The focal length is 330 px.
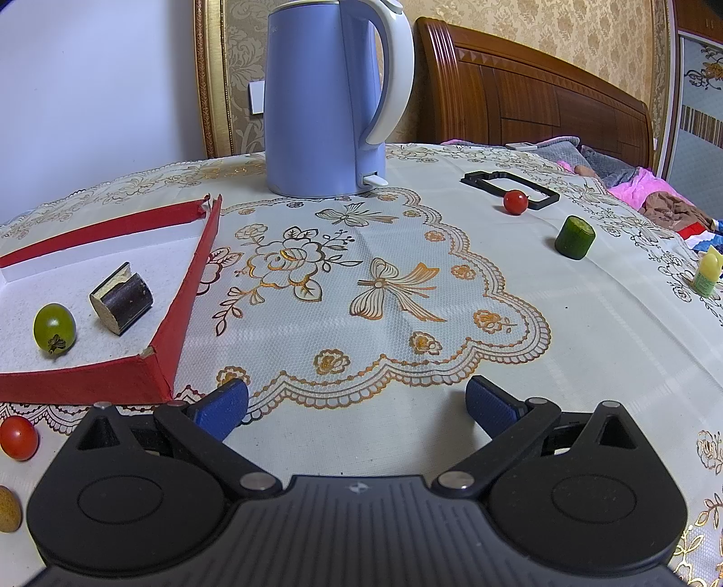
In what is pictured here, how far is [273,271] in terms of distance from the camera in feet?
0.779

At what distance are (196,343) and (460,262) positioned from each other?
0.190m

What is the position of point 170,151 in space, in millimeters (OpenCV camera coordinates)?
(-515, -415, 769)

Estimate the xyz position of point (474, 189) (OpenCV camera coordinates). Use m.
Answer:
(0.147, -0.139, 0.387)

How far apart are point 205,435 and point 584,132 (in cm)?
162.9

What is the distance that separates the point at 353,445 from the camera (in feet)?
0.433

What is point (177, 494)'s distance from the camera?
0.048m

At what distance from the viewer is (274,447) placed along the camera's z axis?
13.1cm

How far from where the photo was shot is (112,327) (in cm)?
17.6

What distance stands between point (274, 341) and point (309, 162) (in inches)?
8.83

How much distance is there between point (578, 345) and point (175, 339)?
0.230m

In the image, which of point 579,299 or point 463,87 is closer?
point 579,299

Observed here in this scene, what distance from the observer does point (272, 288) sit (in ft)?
0.727

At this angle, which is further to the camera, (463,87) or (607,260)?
(463,87)

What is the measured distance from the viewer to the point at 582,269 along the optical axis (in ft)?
0.788

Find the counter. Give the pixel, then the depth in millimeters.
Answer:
[452, 351], 174 millimeters

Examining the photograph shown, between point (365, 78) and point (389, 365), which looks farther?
point (365, 78)

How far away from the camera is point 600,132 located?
1126 mm
